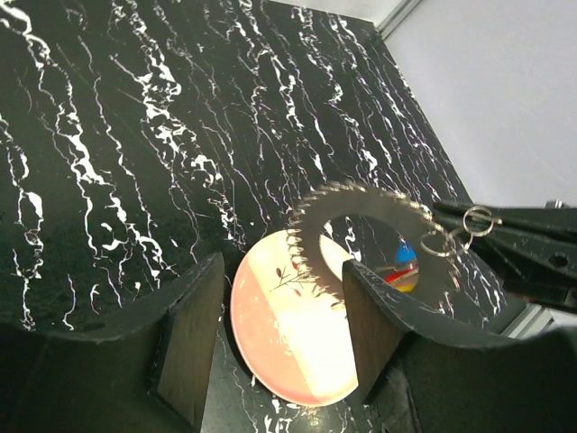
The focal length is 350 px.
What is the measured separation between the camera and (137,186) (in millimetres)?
388

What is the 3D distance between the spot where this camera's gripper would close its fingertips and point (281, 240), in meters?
0.30

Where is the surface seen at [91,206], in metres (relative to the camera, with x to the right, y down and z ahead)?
(-0.202, -0.014, 0.355)

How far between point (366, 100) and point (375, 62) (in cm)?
14.4

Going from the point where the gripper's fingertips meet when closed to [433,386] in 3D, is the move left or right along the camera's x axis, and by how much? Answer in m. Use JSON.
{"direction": "right", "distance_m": 0.026}

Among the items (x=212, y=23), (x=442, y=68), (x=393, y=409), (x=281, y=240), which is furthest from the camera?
(x=442, y=68)

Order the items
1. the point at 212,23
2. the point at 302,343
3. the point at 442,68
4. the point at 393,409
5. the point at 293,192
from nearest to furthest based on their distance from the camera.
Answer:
1. the point at 393,409
2. the point at 302,343
3. the point at 293,192
4. the point at 212,23
5. the point at 442,68

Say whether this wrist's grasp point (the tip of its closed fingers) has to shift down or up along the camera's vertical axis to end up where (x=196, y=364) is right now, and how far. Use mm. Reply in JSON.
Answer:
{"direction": "down", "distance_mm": 24}

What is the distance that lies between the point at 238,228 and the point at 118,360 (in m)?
0.38

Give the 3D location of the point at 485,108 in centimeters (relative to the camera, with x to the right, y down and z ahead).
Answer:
(42.2, -24.0, 75.1)

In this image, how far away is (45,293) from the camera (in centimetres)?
30.7

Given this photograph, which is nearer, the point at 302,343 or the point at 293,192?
the point at 302,343

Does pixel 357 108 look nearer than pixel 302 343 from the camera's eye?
No

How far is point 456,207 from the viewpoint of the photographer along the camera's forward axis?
0.24 meters

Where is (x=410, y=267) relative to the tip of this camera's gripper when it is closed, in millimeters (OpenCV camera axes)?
(93, 17, 115)

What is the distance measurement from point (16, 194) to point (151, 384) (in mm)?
346

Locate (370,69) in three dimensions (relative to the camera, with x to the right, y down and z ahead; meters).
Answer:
(0.173, -0.325, 0.754)

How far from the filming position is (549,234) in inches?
8.43

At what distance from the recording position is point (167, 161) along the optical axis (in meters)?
0.42

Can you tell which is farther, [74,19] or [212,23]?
[212,23]

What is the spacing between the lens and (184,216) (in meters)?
0.40

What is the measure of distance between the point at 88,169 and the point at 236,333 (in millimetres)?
233

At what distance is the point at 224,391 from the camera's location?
35.3 centimetres

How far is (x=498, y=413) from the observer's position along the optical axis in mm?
45

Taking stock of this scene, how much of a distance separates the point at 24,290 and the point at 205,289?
0.910 feet

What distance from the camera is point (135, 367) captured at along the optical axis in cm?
6.2

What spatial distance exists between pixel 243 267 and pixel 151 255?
10.1cm
